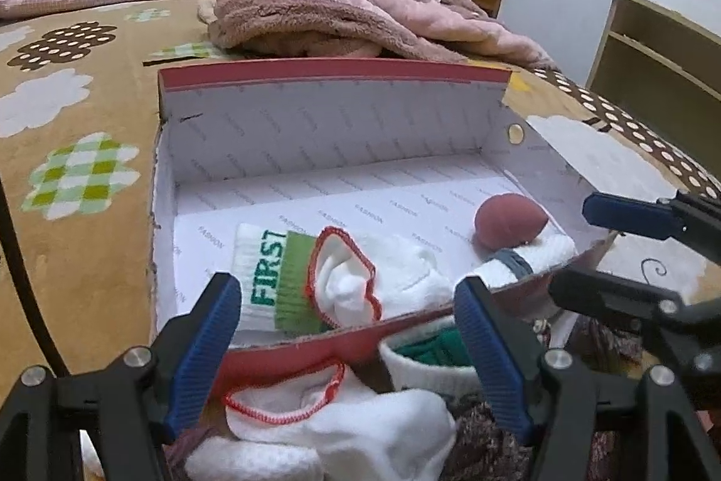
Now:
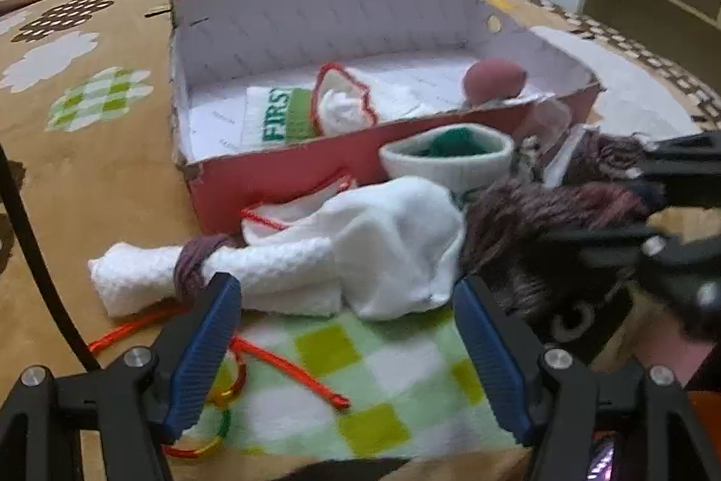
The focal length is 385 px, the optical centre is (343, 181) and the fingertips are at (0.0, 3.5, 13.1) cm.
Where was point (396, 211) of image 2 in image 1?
[385, 439]
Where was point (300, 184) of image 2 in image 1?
[288, 367]
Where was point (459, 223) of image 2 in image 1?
[450, 432]
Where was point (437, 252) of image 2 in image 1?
[423, 461]
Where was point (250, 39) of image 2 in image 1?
[247, 139]
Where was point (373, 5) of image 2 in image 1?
[388, 109]
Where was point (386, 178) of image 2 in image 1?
[380, 373]
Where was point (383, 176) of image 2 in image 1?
[379, 362]
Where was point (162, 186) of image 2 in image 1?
[139, 323]
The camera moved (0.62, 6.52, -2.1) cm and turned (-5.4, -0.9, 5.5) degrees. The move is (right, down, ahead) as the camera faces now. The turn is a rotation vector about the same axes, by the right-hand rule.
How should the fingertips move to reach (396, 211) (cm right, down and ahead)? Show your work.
Same point in image 1: (385, 439)
Lens distortion: too large to triangulate
Depth ≈ 13.8 cm
Right of the camera = (x - centre x) · depth / focal length = (396 - 343) · 13.8 / 385 = 1.9 cm
Down from the camera = (y - centre y) · depth / focal length = (211 - 181) · 13.8 / 385 = 1.1 cm
From the fingertips = (right, down, depth) - fingertips = (1.9, 1.1, 13.8) - (0.0, 3.5, 13.1) = (1.9, -2.4, 0.7) cm
Between the fingers? no
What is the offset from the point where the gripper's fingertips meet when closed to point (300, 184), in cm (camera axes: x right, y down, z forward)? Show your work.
Same point in image 1: (288, 367)
Lens distortion: too large to triangulate
Depth ≈ 17.5 cm
Right of the camera = (x - centre x) · depth / focal length = (300 - 343) · 17.5 / 385 = -2.0 cm
Down from the camera = (y - centre y) · depth / focal length = (184 - 181) · 17.5 / 385 = 0.1 cm
From the fingertips = (right, down, depth) - fingertips = (-2.0, 0.1, 17.5) - (0.0, 3.5, 13.1) = (-2.0, -3.4, 4.4) cm
Between the fingers? no
